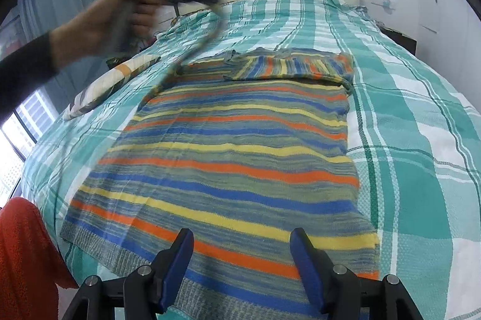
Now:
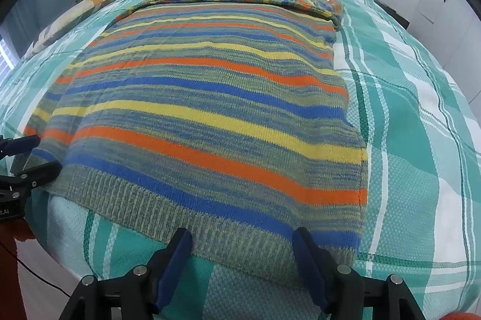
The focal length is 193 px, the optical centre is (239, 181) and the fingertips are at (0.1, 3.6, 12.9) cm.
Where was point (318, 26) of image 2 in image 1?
[331, 97]
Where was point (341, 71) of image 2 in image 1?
[354, 150]
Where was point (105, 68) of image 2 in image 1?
[143, 161]
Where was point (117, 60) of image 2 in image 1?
[153, 154]
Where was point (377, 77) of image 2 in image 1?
[389, 146]
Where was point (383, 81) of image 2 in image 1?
[395, 149]
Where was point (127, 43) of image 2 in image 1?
[159, 136]
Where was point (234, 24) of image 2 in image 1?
[252, 118]
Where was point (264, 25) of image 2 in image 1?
[279, 115]
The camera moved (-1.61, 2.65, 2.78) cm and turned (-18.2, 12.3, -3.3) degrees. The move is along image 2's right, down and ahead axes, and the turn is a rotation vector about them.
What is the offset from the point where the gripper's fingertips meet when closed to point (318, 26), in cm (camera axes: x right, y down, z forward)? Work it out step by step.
In image 1: (331, 97)
Lens distortion: too large to triangulate
Depth ≈ 17.5 cm
Right of the camera ≈ 10.4 cm
Down from the camera ≈ -20.3 cm
Offset = (right, down, depth) - fingertips = (10.4, -20.3, 17.5) - (0.1, 3.6, 12.9) = (10.3, -23.9, 4.6) cm
Between the fingers? no
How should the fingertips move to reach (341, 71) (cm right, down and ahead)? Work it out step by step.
In image 1: (354, 150)
Lens distortion: too large to triangulate
Depth ≈ 14.2 cm
Right of the camera ≈ 9.7 cm
Down from the camera ≈ -10.5 cm
Offset = (right, down, depth) - fingertips = (9.7, -10.5, 14.2) - (0.1, 3.6, 12.9) = (9.6, -14.1, 1.3) cm
Between the fingers? no
